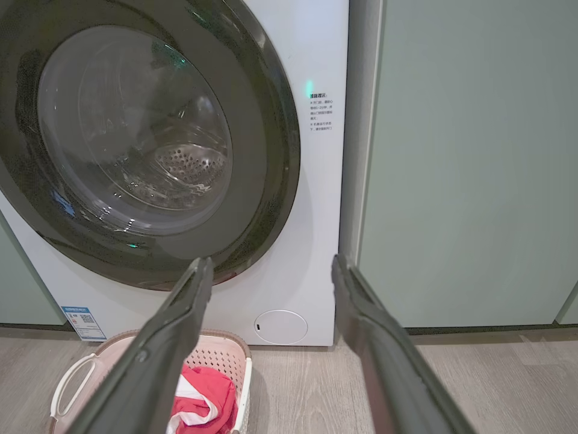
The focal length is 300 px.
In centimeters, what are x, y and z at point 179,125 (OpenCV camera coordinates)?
(-16.5, -13.7, 43.4)

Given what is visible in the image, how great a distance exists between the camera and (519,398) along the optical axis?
0.57m

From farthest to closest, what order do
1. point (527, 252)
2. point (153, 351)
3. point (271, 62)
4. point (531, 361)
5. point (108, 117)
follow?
point (531, 361)
point (527, 252)
point (108, 117)
point (271, 62)
point (153, 351)

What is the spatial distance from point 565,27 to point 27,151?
0.76 meters

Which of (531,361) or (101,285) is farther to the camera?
(531,361)

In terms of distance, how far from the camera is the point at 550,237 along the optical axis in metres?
0.52

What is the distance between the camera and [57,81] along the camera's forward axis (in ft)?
1.30

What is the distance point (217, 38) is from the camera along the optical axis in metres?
0.33

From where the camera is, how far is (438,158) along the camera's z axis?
17.36 inches

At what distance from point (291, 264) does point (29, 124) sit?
0.47m

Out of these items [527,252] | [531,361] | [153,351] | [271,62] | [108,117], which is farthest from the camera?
[531,361]

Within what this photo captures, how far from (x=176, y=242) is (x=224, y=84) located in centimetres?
26.8

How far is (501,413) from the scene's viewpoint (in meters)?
0.55

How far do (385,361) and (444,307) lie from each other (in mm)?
619

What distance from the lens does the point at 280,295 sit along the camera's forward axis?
1.890 ft

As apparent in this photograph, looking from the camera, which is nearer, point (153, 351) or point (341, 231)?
point (153, 351)

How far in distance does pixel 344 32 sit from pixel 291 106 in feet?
0.35

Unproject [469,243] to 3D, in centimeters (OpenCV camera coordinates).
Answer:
(30.7, 4.6, 51.9)

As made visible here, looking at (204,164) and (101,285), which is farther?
(101,285)

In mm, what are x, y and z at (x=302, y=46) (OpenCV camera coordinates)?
(17, -209, 362)

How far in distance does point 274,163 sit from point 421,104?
0.21m

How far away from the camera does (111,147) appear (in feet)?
1.50

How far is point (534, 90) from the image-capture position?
15.62 inches
